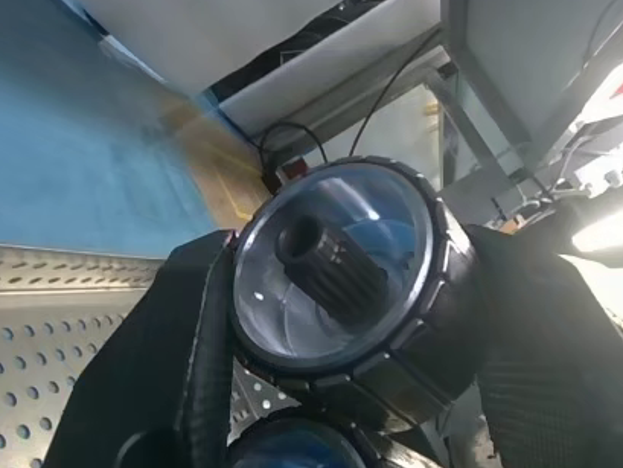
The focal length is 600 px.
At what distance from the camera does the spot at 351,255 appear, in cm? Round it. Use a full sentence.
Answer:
From where the picture was taken, the spot at 351,255 is about 8 cm away.
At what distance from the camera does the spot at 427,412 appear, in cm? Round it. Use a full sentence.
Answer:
From where the picture was taken, the spot at 427,412 is about 9 cm away.
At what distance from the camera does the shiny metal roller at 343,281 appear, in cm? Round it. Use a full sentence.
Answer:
From where the picture was taken, the shiny metal roller at 343,281 is about 8 cm away.
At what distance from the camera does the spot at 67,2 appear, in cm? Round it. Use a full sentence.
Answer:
From where the picture was taken, the spot at 67,2 is about 57 cm away.
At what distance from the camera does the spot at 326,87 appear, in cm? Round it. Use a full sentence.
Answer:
From where the picture was taken, the spot at 326,87 is about 106 cm away.
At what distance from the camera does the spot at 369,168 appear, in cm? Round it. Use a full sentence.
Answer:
From where the picture was taken, the spot at 369,168 is about 9 cm away.
